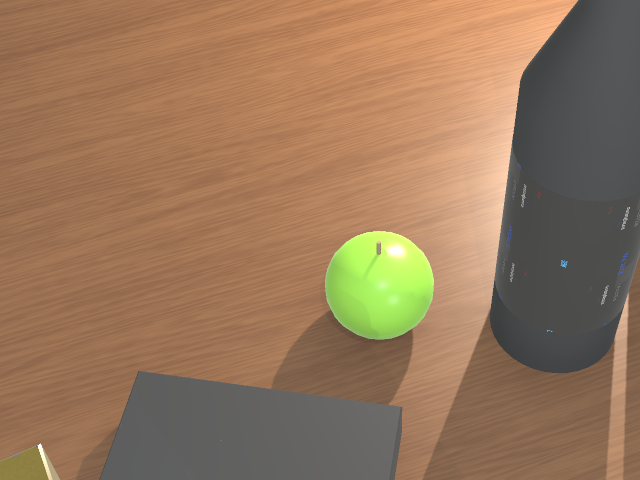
Using depth, how far is the point at (103, 362) from the point at (422, 136)? [inches] Answer in JSON.
Answer:
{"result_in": 11.0}
Using depth, how far is the point at (509, 319) from the point at (105, 100)? [inches] Answer in JSON.
Answer:
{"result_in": 14.5}
Using depth, how far is the point at (605, 96) from the point at (112, 170)? [inches] Answer in JSON.
Answer:
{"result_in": 15.5}
Range to the point at (103, 362)? [inches] Answer in JSON.
Answer:
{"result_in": 24.1}
depth of the point at (622, 206)
[inches] Answer in JSON.
Answer:
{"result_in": 18.9}
